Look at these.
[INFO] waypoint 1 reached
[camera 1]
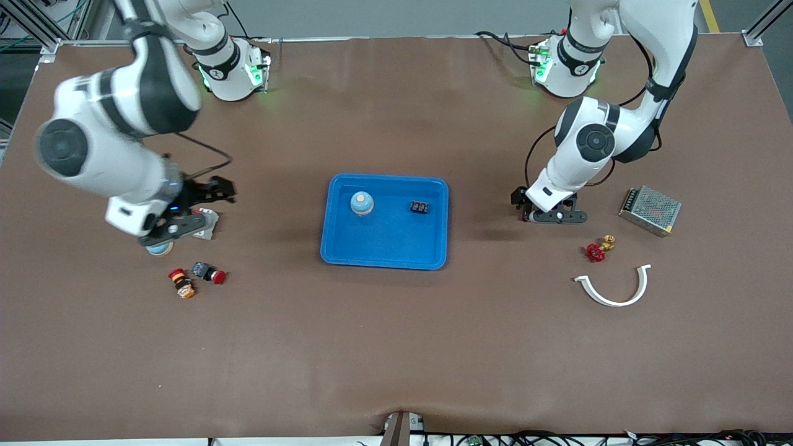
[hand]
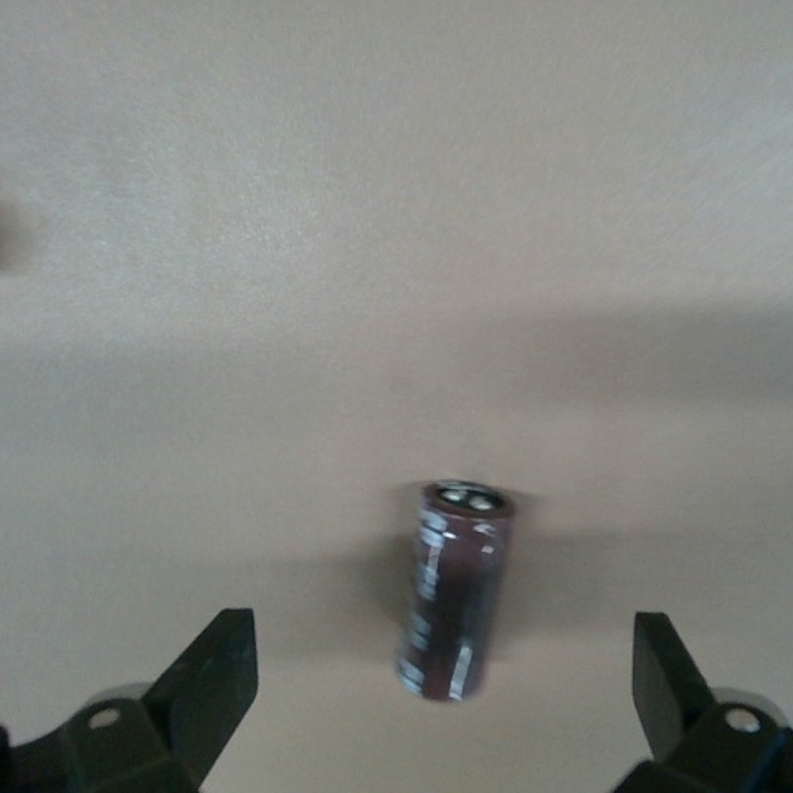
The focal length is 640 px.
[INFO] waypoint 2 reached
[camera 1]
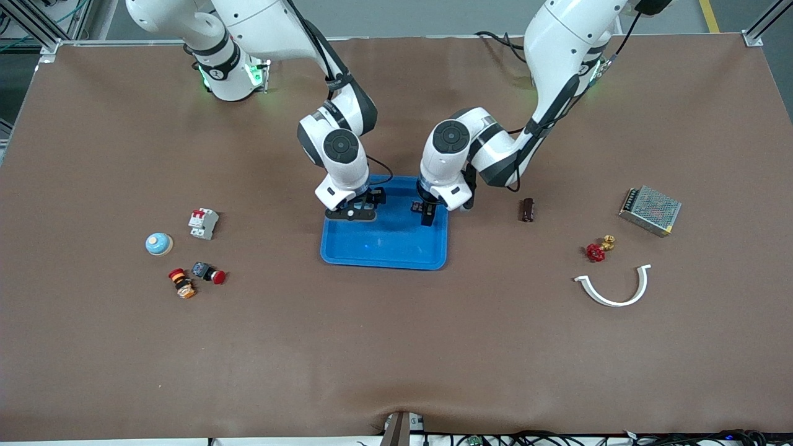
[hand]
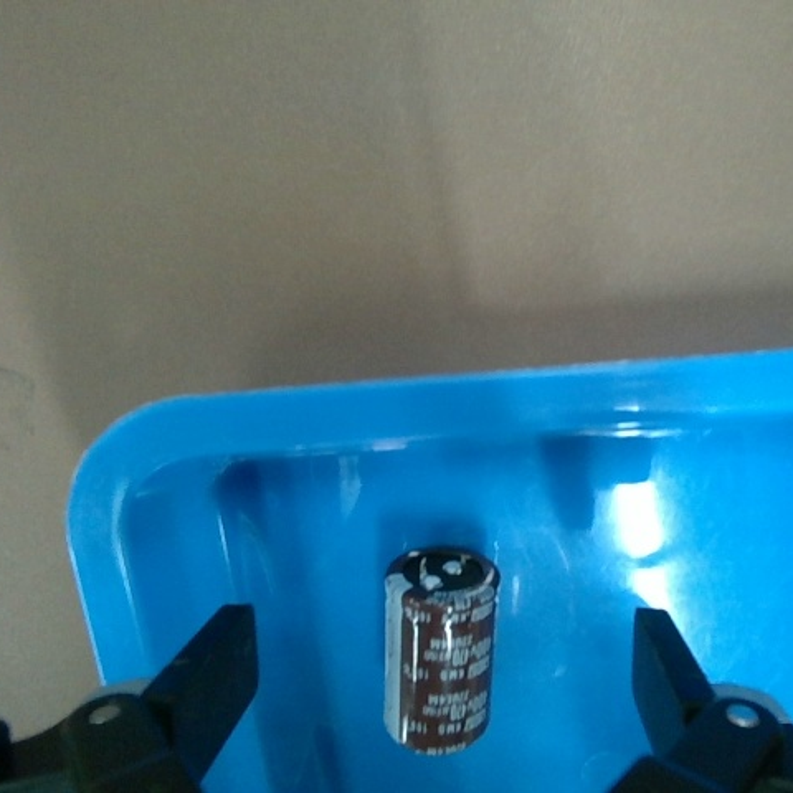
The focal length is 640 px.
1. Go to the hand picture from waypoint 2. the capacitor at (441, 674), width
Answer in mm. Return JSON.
{"result_mm": 28}
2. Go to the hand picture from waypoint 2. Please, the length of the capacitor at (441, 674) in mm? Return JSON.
{"result_mm": 53}
